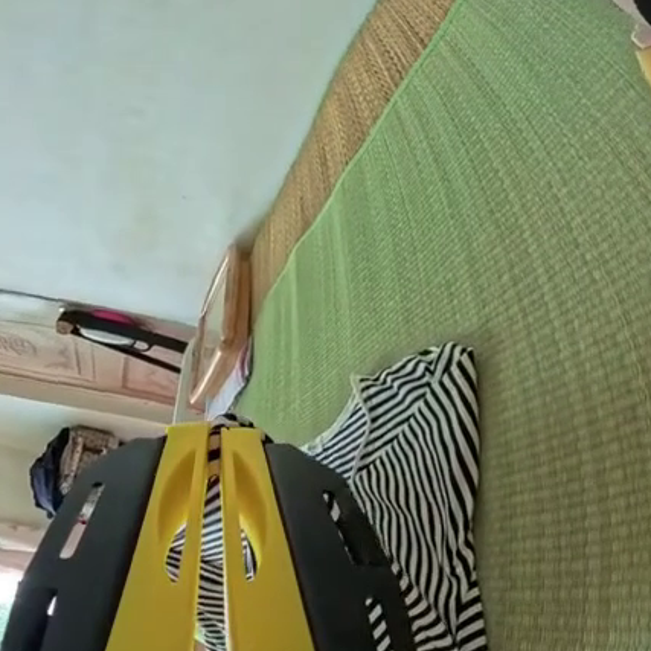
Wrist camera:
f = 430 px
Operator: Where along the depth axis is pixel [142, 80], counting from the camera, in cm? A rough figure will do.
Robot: ~83 cm
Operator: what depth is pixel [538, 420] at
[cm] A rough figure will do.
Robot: ~29 cm
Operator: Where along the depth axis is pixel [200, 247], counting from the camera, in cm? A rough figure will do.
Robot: ~129 cm
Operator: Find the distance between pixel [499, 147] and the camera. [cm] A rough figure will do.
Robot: ~41 cm
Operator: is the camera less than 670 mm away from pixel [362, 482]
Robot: Yes
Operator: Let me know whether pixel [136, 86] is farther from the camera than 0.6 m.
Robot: Yes
